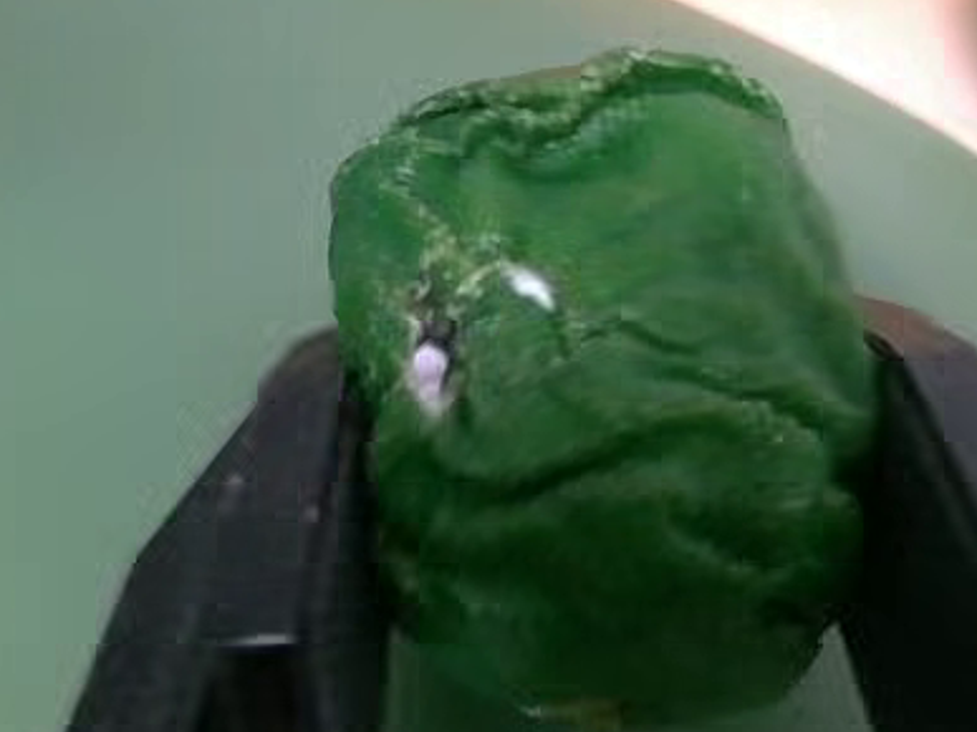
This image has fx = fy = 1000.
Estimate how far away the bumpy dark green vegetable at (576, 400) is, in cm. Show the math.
True size ~ 3.5 cm
Edge pixels: (375, 439), (864, 346)
Size in pixels = sqrt((864 - 375)**2 + (439 - 346)**2) = 498 px
Distance from the camera = focal length * true size / size in pixels = 1000 * 3.5 / 498 = 7.0 cm
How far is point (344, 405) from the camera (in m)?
0.074
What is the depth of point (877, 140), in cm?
16.1
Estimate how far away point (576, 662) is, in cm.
6.6
